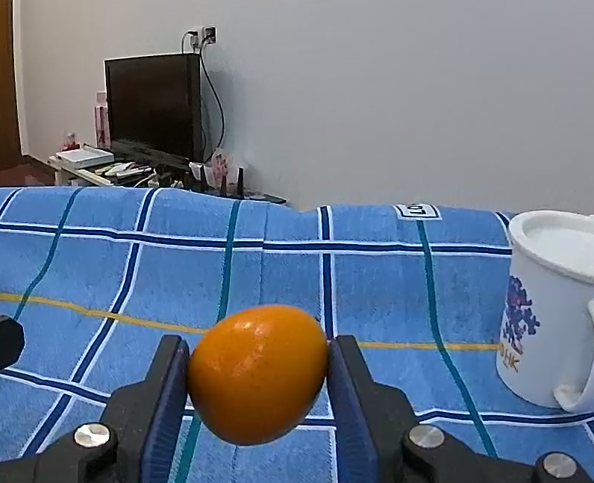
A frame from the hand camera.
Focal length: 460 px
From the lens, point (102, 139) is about 2.37 m away.
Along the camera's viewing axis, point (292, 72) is 1.51 m out.
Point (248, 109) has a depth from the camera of 1.69 m.
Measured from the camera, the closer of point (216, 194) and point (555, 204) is point (555, 204).
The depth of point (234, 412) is 0.10 m.
